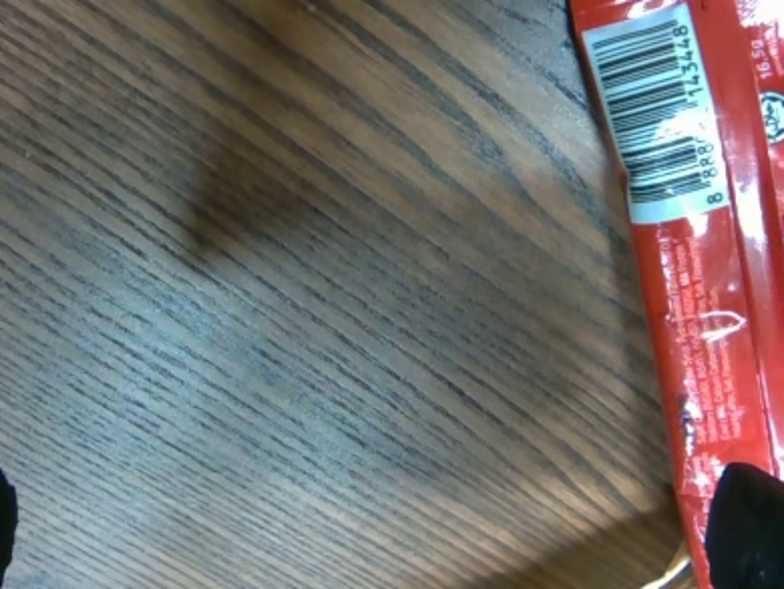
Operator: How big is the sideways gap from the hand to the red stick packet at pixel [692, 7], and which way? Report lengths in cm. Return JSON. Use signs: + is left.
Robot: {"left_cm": -5.4}
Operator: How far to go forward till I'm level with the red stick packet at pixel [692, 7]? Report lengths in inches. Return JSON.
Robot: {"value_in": 1.5}
